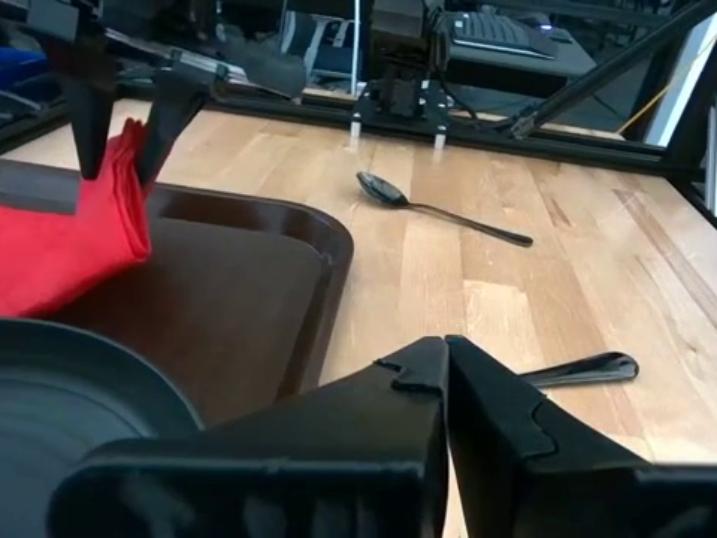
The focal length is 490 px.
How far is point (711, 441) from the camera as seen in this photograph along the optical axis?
10.30 inches

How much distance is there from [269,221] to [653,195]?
447 millimetres

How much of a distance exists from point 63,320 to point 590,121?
2.341ft

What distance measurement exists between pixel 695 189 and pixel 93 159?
630 millimetres

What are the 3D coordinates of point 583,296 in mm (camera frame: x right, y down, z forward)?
(176, 22, 368)

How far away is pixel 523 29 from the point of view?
101.8 cm

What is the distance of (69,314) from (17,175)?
0.563ft

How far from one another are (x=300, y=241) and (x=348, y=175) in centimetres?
15.4

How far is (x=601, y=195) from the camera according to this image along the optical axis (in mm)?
534

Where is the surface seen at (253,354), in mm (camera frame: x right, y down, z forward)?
(-61, 50, 285)

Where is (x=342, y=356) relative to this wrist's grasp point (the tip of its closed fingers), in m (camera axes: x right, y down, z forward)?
(-0.025, 0.033, 0.187)

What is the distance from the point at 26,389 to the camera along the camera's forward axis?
0.761 ft

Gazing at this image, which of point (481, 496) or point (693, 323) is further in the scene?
point (693, 323)

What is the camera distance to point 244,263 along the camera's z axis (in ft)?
1.18

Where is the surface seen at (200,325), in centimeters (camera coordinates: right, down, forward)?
(-9.6, 3.4, 30.1)

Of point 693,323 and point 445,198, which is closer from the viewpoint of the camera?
point 693,323

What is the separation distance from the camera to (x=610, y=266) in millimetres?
410

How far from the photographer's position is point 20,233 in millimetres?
340

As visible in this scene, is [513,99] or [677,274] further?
[513,99]

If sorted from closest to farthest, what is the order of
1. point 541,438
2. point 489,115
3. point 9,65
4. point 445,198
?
point 541,438 → point 445,198 → point 489,115 → point 9,65

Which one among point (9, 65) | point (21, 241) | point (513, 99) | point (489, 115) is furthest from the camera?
point (9, 65)

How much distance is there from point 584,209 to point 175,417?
0.45 m

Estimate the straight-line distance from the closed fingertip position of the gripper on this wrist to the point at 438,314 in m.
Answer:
0.23

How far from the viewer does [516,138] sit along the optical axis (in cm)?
61.1

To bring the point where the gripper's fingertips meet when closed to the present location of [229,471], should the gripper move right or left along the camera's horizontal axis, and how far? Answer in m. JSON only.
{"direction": "left", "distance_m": 0.025}

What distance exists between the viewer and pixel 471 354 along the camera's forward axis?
0.09 m

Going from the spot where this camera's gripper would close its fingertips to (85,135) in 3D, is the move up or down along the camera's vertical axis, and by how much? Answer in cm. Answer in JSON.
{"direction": "up", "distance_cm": 9.6}
